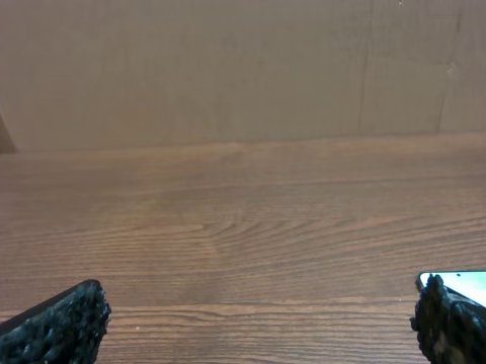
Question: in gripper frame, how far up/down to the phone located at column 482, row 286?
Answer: Down 5.4 inches

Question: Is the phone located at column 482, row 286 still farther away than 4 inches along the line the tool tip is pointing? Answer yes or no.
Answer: Yes

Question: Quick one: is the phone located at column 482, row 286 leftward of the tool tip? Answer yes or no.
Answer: No

